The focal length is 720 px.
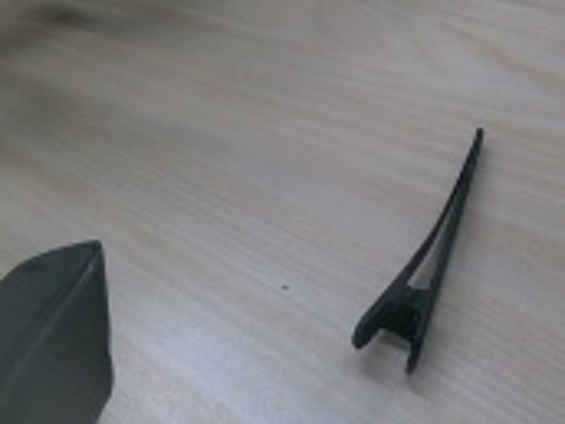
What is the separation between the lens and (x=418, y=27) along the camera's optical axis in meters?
0.250

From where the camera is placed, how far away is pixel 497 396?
0.500ft

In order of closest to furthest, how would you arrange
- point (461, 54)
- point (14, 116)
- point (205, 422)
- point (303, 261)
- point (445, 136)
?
point (205, 422) → point (303, 261) → point (445, 136) → point (461, 54) → point (14, 116)

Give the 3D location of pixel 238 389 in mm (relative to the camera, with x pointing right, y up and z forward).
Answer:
(-10, -42, 166)

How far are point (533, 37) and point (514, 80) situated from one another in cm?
2.3

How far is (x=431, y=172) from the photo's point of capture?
20.1 cm

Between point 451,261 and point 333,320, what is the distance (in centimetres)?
3.4

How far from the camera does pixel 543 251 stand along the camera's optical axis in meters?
0.176

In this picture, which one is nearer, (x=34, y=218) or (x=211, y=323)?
(x=211, y=323)

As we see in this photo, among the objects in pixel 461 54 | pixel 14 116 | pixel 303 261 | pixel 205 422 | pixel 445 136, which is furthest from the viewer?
pixel 14 116

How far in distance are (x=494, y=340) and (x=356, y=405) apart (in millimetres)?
35

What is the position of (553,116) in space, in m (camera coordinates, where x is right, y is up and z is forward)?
(0.080, 0.028, 0.208)

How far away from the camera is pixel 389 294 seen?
165 mm

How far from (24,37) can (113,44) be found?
1.74 inches

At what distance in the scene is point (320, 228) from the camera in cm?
19.5

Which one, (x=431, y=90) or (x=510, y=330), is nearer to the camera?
(x=510, y=330)

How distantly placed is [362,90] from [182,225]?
2.94 inches

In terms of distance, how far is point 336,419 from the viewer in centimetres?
15.6

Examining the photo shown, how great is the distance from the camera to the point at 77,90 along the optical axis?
264 mm

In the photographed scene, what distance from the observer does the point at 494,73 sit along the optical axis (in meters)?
0.226

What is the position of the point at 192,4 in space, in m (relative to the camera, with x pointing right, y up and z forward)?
(-0.036, 0.083, 0.290)

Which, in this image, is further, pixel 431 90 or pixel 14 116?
pixel 14 116

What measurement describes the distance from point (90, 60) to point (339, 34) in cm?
9.6
